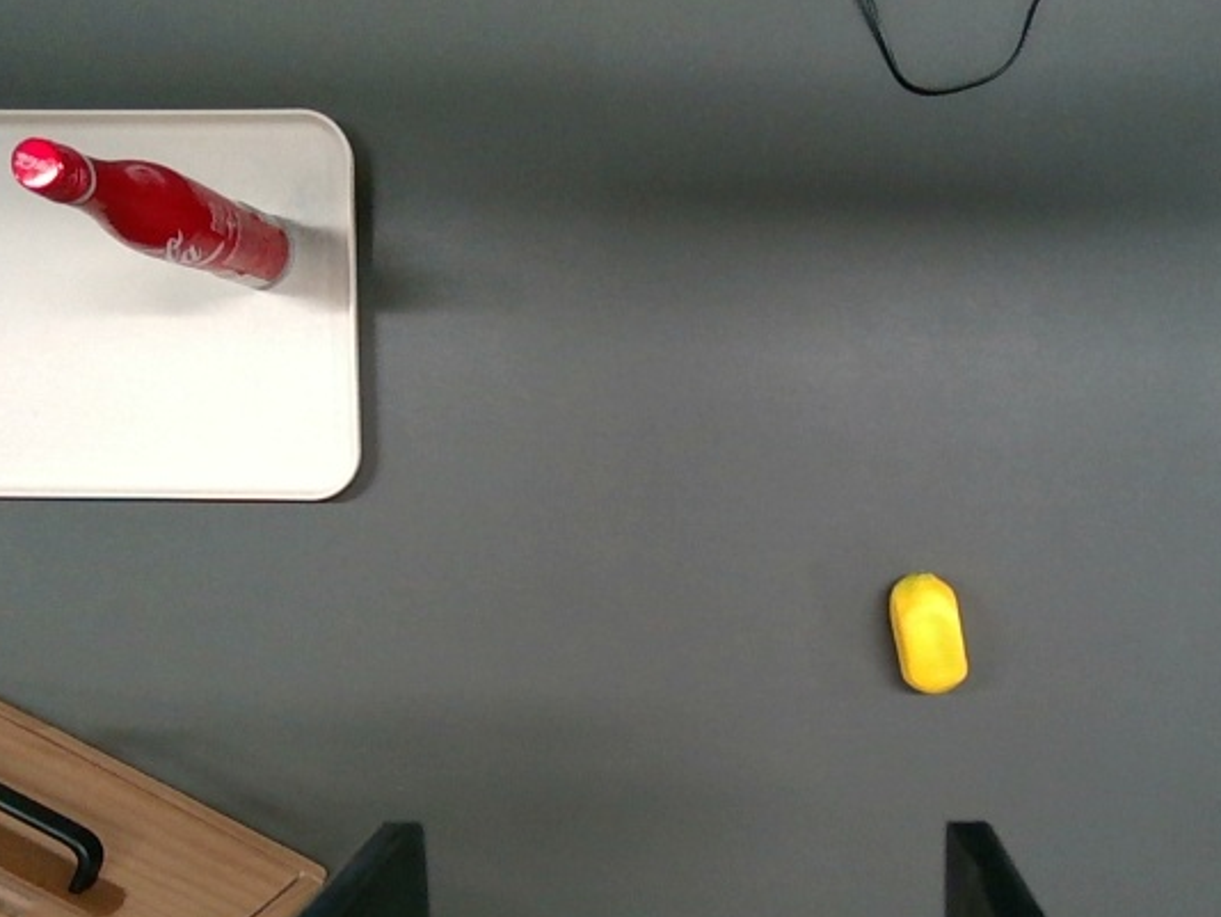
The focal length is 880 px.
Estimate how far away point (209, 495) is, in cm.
62.6
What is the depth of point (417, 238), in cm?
60.6
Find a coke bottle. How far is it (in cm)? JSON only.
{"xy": [168, 216], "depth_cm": 49.6}
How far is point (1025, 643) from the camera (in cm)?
61.7
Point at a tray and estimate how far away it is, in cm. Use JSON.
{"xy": [149, 376], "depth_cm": 62.0}
